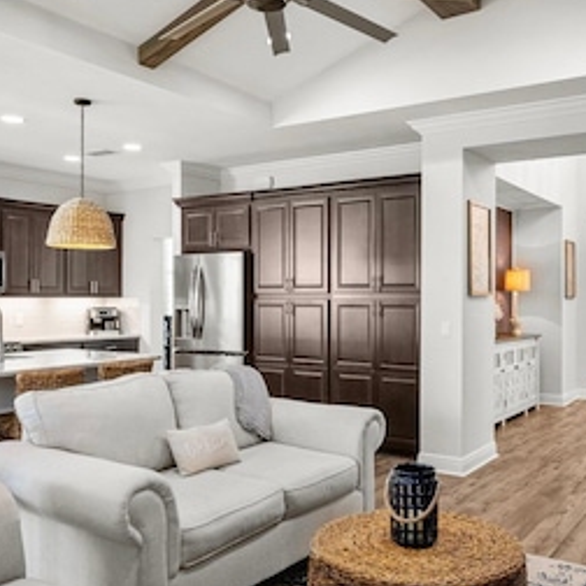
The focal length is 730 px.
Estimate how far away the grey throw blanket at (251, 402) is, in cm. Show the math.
Endpoints: (243, 364), (260, 440)
Physical span ≈ 41.5 cm
Span in pixels = sqrt((260 - 243)^2 + (440 - 364)^2) = 78 px
Distance from the camera = focal length * physical span / span in pixels = 730 * 41.5 / 78 = 388.4 cm
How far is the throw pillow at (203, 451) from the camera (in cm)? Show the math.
Endpoints: (171, 455), (236, 439)
Physical span ≈ 30.9 cm
Span in pixels = sqrt((236 - 171)^2 + (455 - 439)^2) = 67 px
Distance from the camera = focal length * physical span / span in pixels = 730 * 30.9 / 67 = 336.7 cm
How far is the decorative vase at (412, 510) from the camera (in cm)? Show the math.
Endpoints: (412, 461), (412, 549)
Physical span ≈ 28.4 cm
Span in pixels = 549 - 461 = 88 px
Distance from the camera = focal length * physical span / span in pixels = 730 * 28.4 / 88 = 235.6 cm
